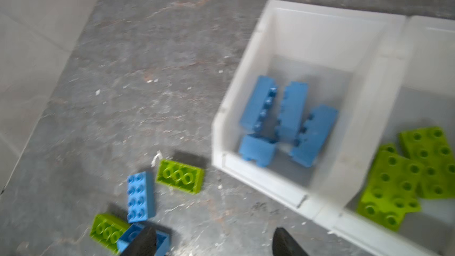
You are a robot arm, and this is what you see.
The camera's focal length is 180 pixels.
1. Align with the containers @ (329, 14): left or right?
For the containers @ (329, 14), it's right.
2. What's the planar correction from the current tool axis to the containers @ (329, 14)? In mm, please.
The gripper should go 110 millimeters right and 105 millimeters up.
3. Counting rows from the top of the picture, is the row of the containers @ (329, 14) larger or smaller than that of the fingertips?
The row number is smaller for the containers @ (329, 14).
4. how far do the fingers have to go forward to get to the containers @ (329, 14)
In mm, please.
About 133 millimeters.
